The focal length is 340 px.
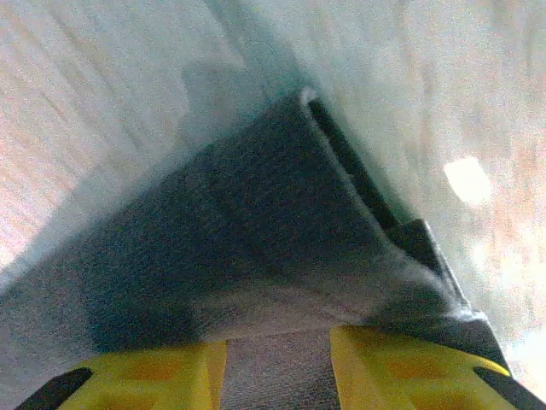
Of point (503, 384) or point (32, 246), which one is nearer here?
point (503, 384)

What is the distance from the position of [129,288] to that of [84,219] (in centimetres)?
1.8

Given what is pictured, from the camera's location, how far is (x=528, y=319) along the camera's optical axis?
3.26 inches

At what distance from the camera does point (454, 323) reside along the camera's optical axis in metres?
0.068

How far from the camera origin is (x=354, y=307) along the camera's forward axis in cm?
6.9

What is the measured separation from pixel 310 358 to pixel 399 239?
0.161ft

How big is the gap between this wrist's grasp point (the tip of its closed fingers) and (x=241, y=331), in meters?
0.021

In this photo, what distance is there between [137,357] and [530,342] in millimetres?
99

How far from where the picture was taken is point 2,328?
0.088 metres

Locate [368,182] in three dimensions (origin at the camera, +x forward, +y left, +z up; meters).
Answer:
(0.062, -0.018, 0.005)

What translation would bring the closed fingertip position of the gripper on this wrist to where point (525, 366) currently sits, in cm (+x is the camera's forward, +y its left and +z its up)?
(0.2, -7.0, -1.0)

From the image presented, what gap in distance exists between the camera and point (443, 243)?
0.070m

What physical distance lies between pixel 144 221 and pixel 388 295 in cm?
5.0

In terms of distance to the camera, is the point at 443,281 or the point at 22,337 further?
the point at 22,337

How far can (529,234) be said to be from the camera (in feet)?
0.221

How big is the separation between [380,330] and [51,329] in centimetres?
8.0

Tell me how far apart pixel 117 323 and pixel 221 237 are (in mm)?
36

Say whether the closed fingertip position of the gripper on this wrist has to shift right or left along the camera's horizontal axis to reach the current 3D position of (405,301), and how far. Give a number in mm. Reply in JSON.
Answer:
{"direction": "right", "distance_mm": 24}

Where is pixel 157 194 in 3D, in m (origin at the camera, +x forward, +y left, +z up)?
(0.066, 0.023, 0.003)

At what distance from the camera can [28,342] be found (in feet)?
0.284

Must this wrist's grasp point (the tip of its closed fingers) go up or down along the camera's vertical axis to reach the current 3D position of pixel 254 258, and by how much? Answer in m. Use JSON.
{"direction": "up", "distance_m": 0.025}

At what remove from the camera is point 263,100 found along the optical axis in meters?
0.055

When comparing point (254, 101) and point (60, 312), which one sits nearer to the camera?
point (254, 101)

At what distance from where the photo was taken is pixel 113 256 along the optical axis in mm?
71

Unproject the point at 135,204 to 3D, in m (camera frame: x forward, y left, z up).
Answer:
(0.069, 0.029, 0.001)
